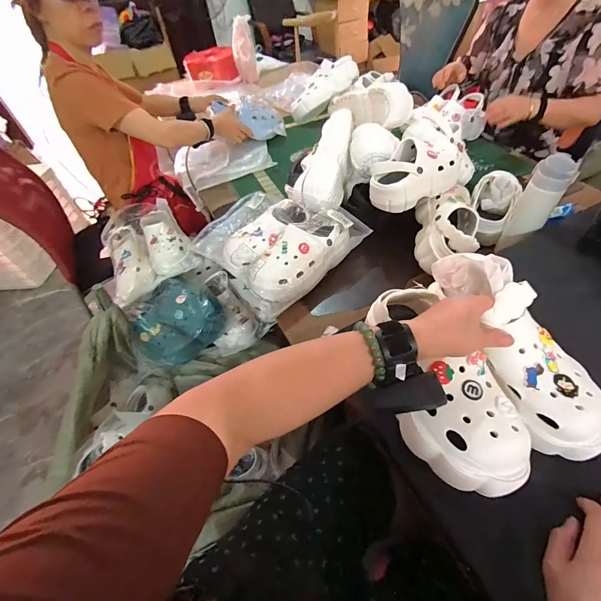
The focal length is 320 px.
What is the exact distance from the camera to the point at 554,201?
1.995ft

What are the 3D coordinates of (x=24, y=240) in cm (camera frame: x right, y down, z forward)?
(-135.7, -29.2, 164.9)

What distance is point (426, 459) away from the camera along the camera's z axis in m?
0.351

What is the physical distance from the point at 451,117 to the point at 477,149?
146mm

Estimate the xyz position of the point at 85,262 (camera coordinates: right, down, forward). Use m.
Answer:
(-0.756, -0.134, 1.169)

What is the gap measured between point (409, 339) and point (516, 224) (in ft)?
1.779

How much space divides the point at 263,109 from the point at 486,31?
2.741 feet

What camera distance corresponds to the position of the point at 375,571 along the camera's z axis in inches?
19.55

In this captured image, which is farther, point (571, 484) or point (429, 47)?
point (429, 47)

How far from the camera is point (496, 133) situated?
1.218 meters

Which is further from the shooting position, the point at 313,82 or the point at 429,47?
the point at 429,47

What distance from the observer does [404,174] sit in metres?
0.695

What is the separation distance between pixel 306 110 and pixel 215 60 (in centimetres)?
76.1

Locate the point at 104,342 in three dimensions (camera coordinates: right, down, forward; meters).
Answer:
(-0.476, 0.103, 0.808)

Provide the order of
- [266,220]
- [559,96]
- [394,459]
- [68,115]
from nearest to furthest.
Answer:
[394,459]
[266,220]
[68,115]
[559,96]

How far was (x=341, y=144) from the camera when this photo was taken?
74.6 cm

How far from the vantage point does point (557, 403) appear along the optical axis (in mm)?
343

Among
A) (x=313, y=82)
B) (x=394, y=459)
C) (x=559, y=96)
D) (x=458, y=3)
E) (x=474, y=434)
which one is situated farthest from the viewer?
(x=458, y=3)

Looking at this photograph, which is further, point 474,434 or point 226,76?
point 226,76

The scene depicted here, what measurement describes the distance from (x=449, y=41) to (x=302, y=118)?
0.958 m

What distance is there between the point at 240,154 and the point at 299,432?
943 millimetres

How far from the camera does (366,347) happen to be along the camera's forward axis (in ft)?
1.045

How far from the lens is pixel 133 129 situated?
0.942 meters
